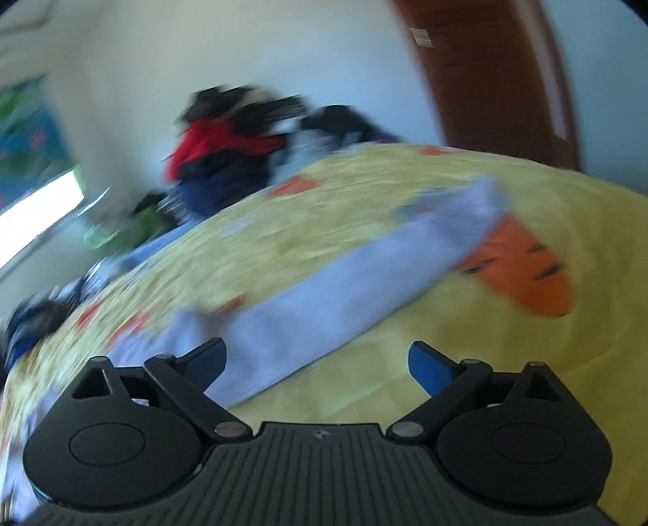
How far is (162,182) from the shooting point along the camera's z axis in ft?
7.904

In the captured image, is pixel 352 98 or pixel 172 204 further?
pixel 352 98

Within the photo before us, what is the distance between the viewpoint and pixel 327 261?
262 millimetres

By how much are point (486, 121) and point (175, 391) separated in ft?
7.040

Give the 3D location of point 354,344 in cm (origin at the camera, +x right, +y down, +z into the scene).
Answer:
(2.1, 4.4, 17.4)

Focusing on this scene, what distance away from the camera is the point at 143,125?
211.3cm

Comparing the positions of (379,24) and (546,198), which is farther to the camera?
(379,24)

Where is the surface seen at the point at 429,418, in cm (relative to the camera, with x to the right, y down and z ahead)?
(2.5, 3.4, 6.0)

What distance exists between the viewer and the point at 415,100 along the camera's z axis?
163.9 centimetres

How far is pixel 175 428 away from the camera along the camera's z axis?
5.2cm

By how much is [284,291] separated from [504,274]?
6.74 inches

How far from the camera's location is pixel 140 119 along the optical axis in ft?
6.825

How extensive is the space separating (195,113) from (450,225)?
1.686 m

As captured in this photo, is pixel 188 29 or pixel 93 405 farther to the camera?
pixel 188 29

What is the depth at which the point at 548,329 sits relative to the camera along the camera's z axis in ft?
0.386

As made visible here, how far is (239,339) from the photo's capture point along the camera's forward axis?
0.219 metres

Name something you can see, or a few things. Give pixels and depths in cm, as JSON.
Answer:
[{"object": "sheet", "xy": [378, 378], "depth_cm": 14.8}]

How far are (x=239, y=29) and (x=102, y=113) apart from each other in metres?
1.696
